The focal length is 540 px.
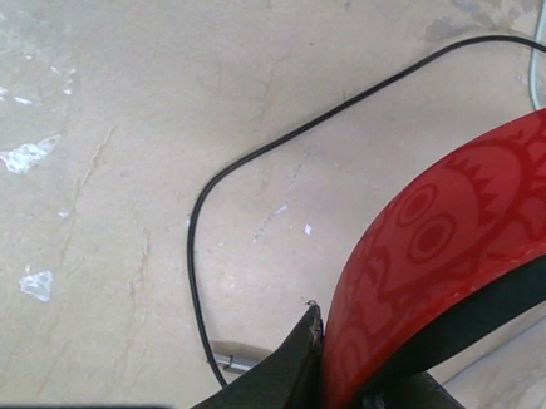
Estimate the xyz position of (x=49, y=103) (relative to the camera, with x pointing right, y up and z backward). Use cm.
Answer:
(-11.0, 5.1, -30.1)

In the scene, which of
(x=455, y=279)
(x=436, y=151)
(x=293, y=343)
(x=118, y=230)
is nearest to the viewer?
(x=455, y=279)

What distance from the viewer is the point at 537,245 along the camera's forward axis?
0.217 feet

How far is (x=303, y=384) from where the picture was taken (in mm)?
95

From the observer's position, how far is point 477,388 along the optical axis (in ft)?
1.318

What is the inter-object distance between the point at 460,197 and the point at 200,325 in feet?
0.910

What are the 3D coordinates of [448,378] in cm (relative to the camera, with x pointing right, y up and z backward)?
(13.4, -13.4, -39.3)

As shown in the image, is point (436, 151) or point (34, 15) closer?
point (34, 15)

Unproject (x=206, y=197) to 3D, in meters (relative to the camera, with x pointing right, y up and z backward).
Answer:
(-0.036, 0.004, -0.327)

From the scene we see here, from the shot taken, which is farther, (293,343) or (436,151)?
(436,151)

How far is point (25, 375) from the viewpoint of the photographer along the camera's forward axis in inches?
13.04

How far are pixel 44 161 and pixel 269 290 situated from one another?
143 millimetres

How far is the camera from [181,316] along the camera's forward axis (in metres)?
0.340

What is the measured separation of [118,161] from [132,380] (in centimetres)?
13.3

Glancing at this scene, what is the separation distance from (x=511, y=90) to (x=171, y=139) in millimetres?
223

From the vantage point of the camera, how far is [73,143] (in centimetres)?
30.8

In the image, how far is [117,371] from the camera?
341mm

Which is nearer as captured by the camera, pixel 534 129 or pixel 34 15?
pixel 534 129

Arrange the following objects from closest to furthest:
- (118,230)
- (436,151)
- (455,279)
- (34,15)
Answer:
(455,279) < (34,15) < (118,230) < (436,151)

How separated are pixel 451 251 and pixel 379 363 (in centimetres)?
2.0

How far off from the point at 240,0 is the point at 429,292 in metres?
0.265

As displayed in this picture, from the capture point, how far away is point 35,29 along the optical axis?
29.3 centimetres

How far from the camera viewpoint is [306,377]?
10.0cm
